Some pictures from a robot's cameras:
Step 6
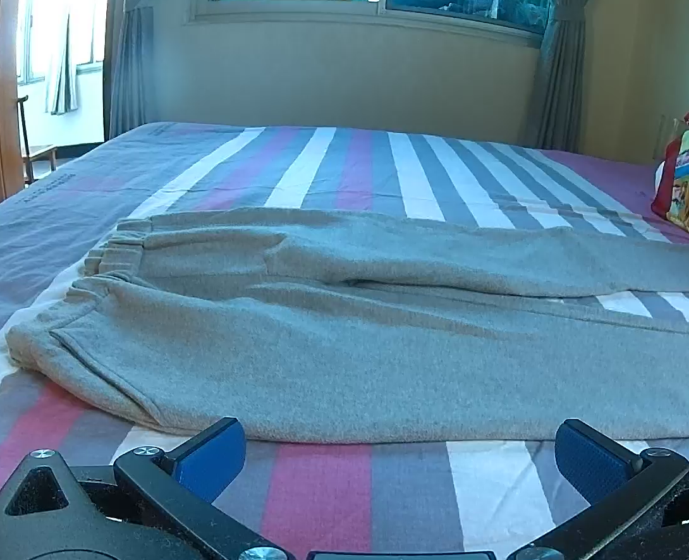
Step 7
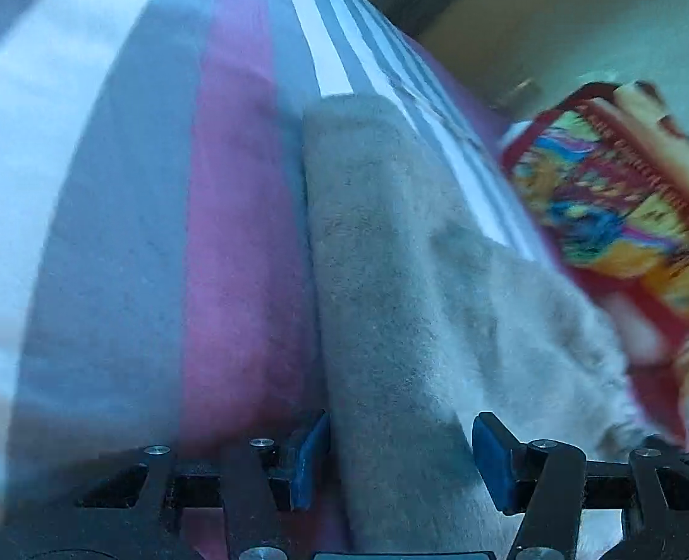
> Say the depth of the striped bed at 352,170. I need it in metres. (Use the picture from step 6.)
0.89 m.
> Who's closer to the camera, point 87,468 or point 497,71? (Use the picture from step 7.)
Point 87,468.
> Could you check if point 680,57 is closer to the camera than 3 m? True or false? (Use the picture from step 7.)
True.
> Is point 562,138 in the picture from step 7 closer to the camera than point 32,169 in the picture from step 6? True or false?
True.
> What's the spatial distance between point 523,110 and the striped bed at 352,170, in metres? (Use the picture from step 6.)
1.47 m.
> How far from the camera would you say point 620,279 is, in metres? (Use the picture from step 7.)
0.74 m.
